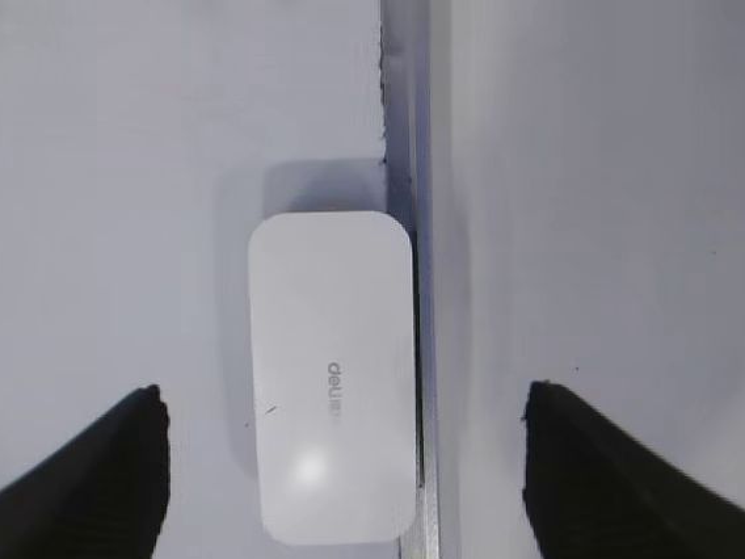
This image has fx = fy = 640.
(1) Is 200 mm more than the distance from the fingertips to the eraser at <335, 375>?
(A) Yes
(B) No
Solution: A
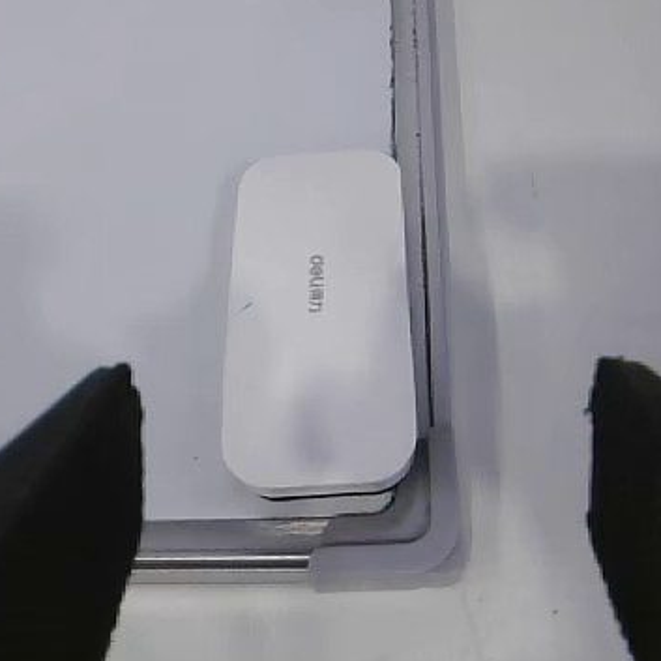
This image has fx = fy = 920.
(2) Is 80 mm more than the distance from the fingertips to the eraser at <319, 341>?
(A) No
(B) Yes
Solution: A
